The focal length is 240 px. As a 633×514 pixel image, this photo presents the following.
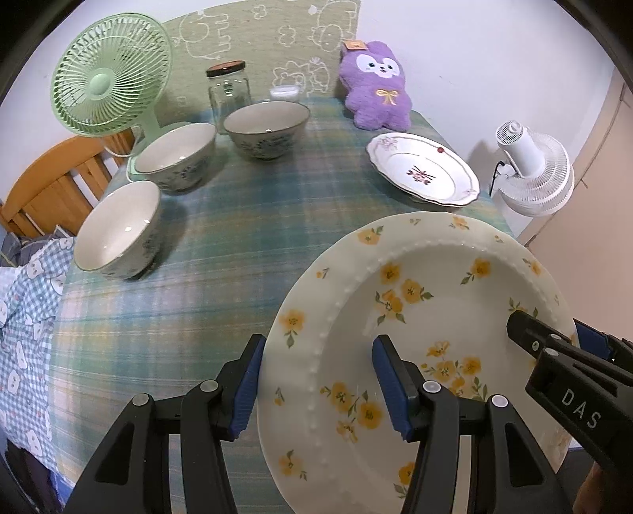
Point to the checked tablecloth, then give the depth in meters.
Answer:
[237,245], 0.255 meters

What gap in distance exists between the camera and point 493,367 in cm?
11.6

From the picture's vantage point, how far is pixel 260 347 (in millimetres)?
104

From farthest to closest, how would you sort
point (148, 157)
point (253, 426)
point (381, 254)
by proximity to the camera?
point (148, 157) → point (253, 426) → point (381, 254)

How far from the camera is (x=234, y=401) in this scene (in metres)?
0.07

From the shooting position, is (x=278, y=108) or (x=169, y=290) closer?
(x=169, y=290)

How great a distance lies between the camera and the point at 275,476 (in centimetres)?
7.4

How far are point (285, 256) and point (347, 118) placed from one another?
14.02 inches

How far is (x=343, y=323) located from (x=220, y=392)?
6.5cm

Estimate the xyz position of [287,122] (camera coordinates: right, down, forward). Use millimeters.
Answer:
(-49, -235, 319)

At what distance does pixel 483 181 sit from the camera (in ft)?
2.38

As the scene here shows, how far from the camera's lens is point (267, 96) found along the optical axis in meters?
0.44

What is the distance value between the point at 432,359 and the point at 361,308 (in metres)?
0.05

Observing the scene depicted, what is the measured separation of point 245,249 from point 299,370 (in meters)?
0.18

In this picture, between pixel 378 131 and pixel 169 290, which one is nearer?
pixel 169 290

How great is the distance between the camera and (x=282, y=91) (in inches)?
13.25

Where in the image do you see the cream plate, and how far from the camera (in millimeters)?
[435,316], 132 millimeters

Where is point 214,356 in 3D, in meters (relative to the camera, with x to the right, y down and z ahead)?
(-0.094, 0.073, 0.196)

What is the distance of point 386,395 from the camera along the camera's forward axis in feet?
0.29
